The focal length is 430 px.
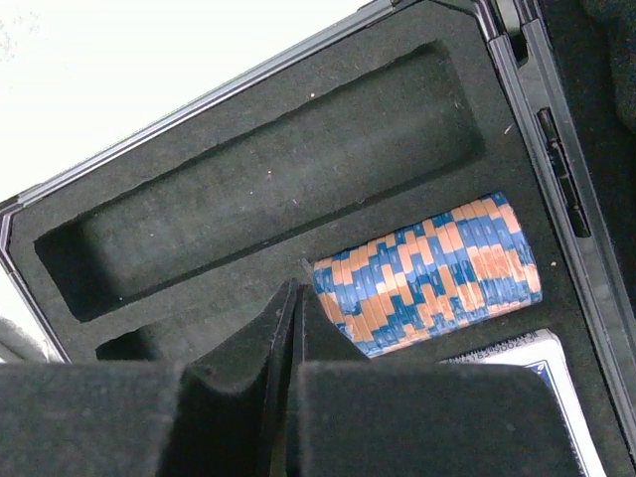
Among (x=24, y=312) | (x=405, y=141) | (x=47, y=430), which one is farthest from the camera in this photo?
(x=24, y=312)

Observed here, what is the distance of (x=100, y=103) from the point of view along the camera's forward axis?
20.7cm

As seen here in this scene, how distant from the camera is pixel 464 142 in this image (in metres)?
0.154

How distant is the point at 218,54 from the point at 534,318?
168mm

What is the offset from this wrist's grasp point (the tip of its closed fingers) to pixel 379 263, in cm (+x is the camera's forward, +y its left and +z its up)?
(-0.9, -2.7, 1.0)

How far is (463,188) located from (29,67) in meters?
0.211

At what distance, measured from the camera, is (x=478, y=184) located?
14.0 cm

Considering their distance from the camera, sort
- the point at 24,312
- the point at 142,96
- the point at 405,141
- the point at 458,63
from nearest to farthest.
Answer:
the point at 458,63 → the point at 405,141 → the point at 142,96 → the point at 24,312

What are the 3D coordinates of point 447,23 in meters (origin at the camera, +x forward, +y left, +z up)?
(0.128, -0.039, 0.064)

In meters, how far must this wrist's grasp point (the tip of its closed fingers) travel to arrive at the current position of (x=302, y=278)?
0.006

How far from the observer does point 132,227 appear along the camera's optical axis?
0.616 ft

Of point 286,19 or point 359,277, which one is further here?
point 286,19

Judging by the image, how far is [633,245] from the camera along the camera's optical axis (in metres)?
0.134

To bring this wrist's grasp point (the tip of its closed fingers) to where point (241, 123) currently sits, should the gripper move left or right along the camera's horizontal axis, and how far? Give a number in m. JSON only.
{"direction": "left", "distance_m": 0.019}

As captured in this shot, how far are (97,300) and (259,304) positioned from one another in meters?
0.072

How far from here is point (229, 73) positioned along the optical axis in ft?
0.634

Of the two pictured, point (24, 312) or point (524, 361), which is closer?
point (524, 361)

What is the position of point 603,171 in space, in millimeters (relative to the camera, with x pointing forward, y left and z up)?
(128, -85, 20)

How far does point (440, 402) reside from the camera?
3.2 cm

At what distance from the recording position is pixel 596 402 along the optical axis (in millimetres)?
153

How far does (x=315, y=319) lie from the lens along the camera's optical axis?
0.347 feet

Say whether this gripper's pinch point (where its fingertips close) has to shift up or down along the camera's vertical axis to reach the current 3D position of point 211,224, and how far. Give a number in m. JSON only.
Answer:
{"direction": "up", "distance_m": 0.024}

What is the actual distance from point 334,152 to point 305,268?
47mm

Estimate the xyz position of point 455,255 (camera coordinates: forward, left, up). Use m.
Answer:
(0.132, -0.042, -0.005)

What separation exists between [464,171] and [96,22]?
178 millimetres

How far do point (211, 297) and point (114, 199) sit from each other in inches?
2.12

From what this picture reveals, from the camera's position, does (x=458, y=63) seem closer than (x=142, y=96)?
Yes
